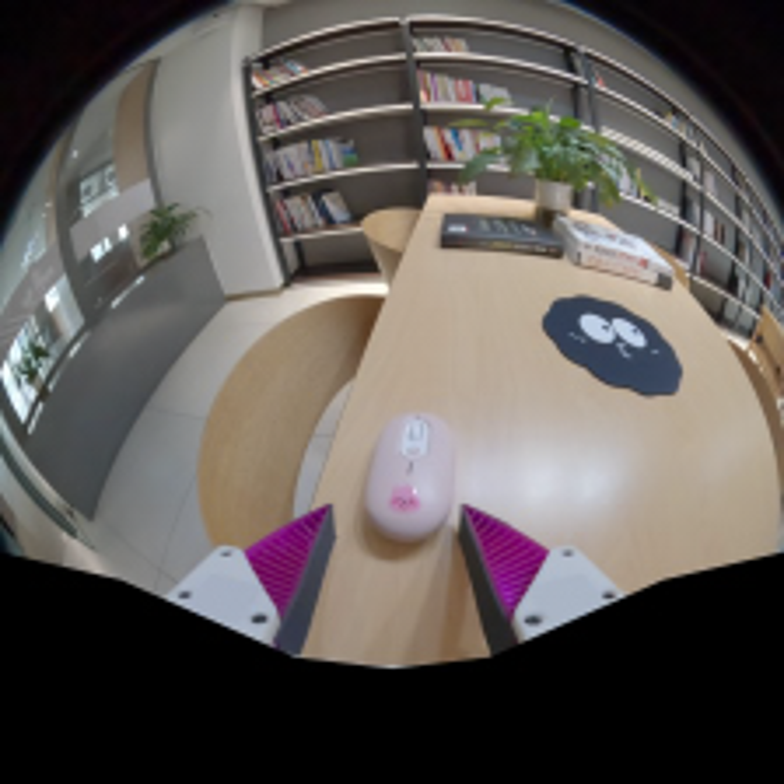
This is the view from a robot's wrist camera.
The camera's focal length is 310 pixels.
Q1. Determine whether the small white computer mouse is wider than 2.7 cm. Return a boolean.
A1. True

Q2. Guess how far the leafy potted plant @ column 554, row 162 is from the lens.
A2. 44.4 cm

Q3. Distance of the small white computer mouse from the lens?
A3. 18.6 cm

